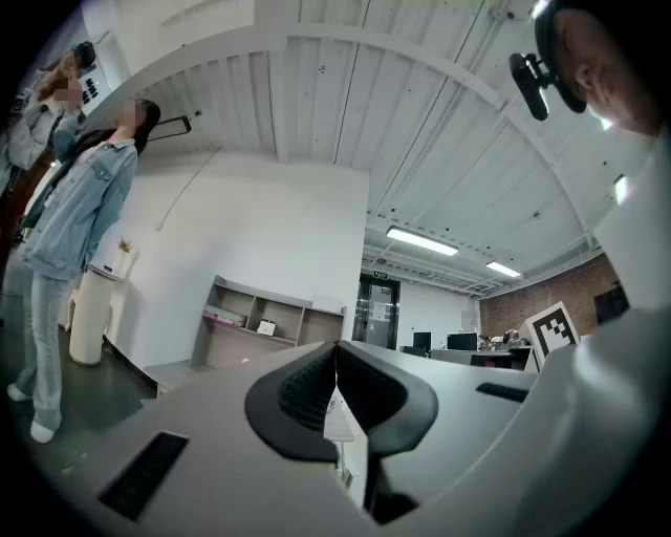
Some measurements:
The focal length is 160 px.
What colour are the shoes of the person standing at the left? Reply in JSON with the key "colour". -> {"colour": "white"}
Which is further off, the spot at pixel (302, 148) or the spot at pixel (197, 275)? -> spot at pixel (302, 148)
In this image, which is closer: the spot at pixel (424, 266) or the small white box at (266, 326)? -> small white box at (266, 326)
What's the z-distance of the spot at pixel (196, 303) from the camera? Measure in m. Number only. -> 0.92
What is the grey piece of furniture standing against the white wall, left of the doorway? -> An open shelving unit
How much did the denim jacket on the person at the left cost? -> I can't tell its price from the photo.
